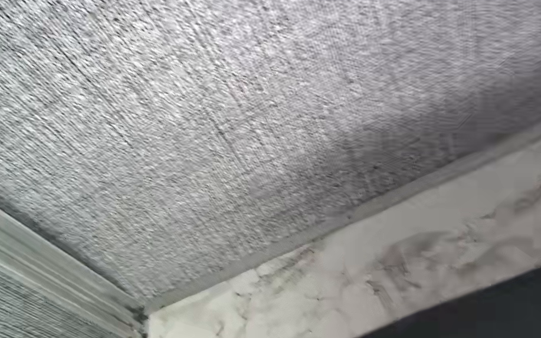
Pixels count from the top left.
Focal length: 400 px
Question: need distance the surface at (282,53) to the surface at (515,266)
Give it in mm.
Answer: 322

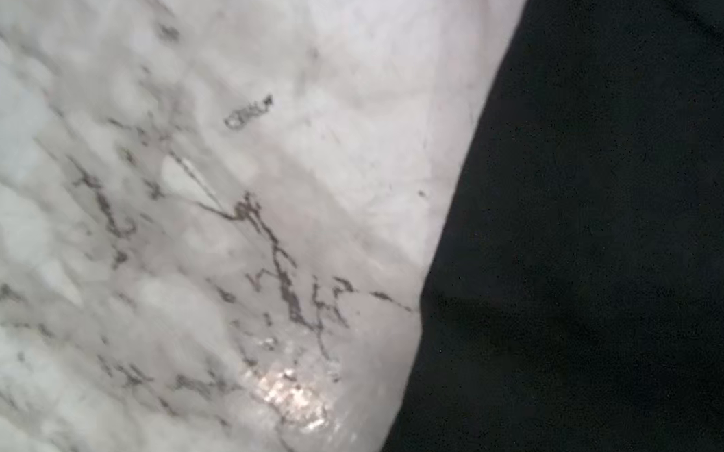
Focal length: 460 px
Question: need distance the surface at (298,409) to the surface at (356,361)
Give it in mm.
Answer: 16

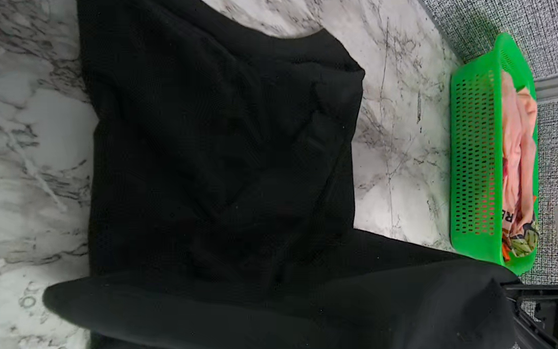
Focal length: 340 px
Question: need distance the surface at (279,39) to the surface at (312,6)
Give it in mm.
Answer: 67

